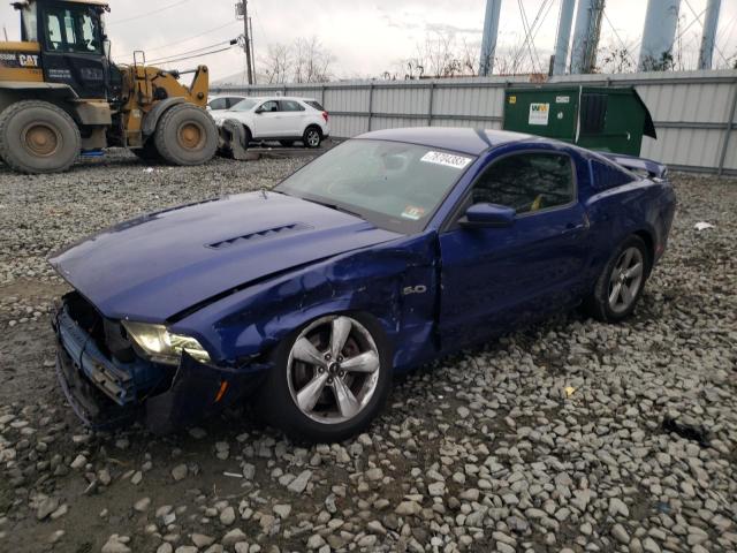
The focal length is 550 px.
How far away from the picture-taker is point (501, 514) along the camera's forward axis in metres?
2.31

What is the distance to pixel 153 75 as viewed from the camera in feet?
40.7

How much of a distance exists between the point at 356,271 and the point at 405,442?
2.94ft

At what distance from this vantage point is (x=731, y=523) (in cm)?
232

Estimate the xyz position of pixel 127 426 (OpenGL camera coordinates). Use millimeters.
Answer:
(-1169, -728, -2686)

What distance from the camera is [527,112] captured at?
11734 millimetres

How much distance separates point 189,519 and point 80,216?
20.9ft

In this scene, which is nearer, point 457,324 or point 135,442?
point 135,442

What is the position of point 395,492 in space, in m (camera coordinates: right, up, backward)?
(0.12, -0.94, -2.41)

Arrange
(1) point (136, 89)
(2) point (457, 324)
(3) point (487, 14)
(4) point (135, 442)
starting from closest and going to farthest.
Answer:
(4) point (135, 442) → (2) point (457, 324) → (1) point (136, 89) → (3) point (487, 14)

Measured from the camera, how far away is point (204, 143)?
1284 centimetres

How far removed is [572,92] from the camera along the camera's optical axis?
1065 cm

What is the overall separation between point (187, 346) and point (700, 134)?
1409 cm

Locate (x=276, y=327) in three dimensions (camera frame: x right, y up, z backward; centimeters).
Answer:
(-39, -22, -234)

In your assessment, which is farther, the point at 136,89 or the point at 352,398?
the point at 136,89

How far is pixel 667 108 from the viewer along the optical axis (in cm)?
1339

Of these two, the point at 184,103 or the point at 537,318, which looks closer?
the point at 537,318

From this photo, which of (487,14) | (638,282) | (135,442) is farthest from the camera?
(487,14)

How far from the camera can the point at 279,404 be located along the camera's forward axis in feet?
7.98

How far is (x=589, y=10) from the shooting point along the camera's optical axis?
23.6 m

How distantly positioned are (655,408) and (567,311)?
1.19m

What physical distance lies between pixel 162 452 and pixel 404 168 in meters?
2.06

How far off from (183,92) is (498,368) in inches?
475
